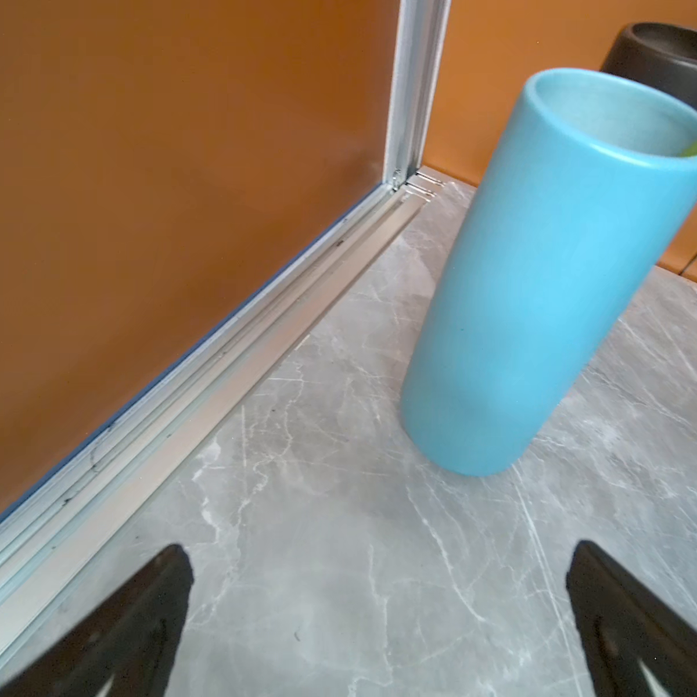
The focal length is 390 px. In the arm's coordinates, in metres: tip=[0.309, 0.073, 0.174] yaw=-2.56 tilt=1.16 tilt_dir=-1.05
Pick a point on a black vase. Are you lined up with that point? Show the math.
Black vase: pixel (675, 59)
Going straight down, the gripper lands at: (346, 633)
Offset right in the picture ~ 0.140 m
Offset up in the picture ~ 0.201 m
Picture right, in the arm's axes = (cos(yaw), sin(yaw)) = (cos(-2.56), sin(-2.56)) = (-0.836, -0.549)
Picture up, in the arm's axes = (-sin(yaw), cos(yaw)) = (0.549, -0.836)
Move = offset right * picture right + offset up * picture up = 0.140 * (-0.836, -0.549) + 0.201 * (0.549, -0.836) = (-0.007, -0.245) m
Goal = tip + move = (0.309, 0.073) + (-0.007, -0.245) = (0.302, -0.172) m
Length of the move = sqrt((-0.007)**2 + (-0.245)**2) = 0.245 m
Lined up (within 0.02 m)? 0.245 >= 0.02, so no
